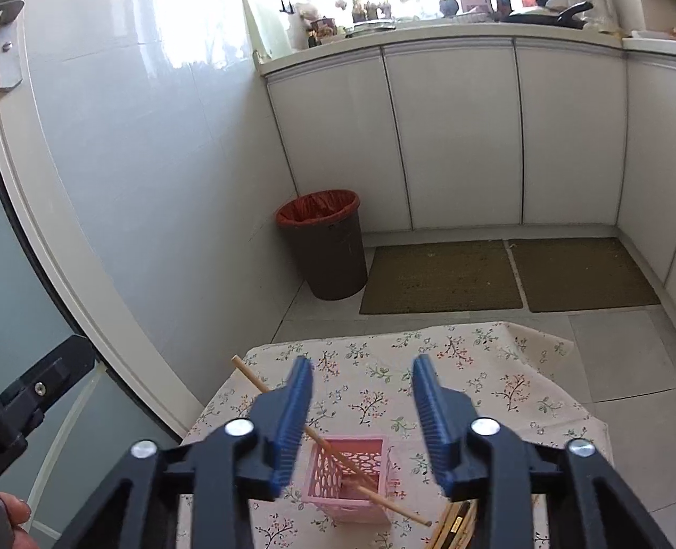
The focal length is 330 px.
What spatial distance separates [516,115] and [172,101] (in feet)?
3.07

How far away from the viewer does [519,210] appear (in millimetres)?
993

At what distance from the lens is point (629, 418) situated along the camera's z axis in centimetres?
45.0

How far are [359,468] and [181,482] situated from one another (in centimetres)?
29.5

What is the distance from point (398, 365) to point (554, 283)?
0.71 metres

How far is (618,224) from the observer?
0.86 m

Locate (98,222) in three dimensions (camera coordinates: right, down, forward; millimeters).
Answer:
(-417, -93, 454)

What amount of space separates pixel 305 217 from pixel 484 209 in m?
0.61

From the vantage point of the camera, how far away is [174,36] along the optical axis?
554 millimetres

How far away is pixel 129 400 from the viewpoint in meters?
0.39

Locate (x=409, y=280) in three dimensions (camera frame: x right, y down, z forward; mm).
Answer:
(232, 18, 1057)

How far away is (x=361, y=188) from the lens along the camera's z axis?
1104 mm

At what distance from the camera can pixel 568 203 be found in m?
0.91

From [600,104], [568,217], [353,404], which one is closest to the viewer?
[353,404]

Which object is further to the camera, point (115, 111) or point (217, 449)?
point (115, 111)

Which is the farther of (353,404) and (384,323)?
(384,323)

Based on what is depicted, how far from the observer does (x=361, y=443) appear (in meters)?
0.29

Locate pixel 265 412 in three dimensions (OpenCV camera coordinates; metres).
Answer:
(-0.022, 0.040, 0.088)

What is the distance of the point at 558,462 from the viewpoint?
0.06 metres

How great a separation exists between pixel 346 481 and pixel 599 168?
1145mm

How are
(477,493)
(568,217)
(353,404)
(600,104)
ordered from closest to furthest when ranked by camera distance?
(477,493)
(353,404)
(600,104)
(568,217)

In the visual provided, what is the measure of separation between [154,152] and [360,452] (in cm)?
65.0

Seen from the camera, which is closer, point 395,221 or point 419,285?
point 419,285
